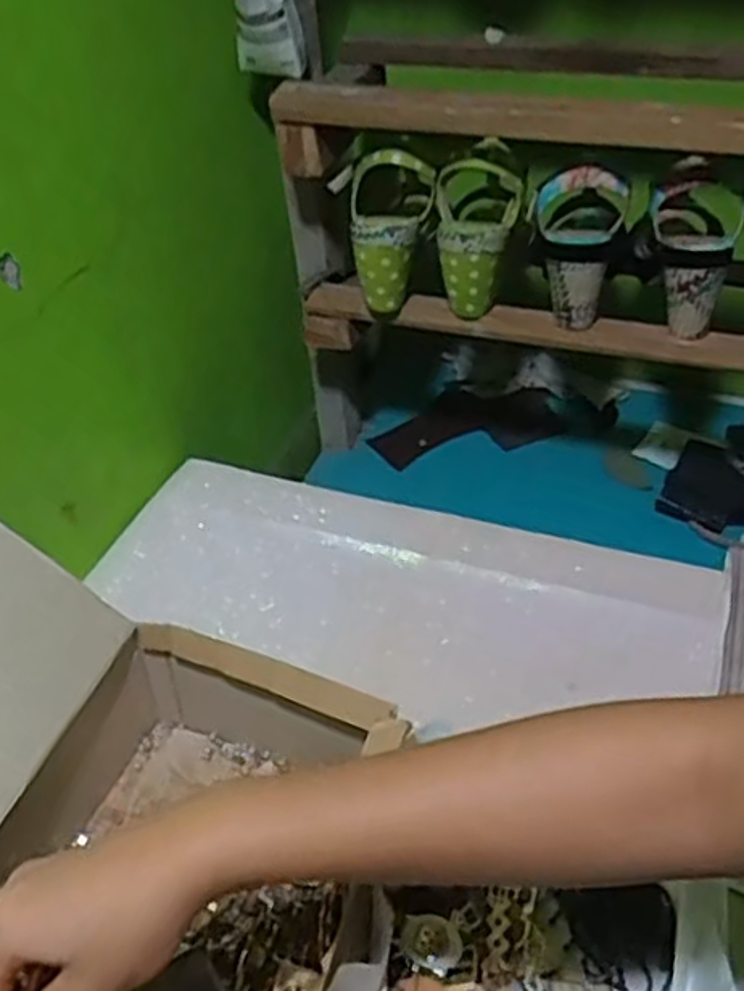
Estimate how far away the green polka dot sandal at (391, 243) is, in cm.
84.9
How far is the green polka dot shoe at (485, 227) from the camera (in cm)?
83.6
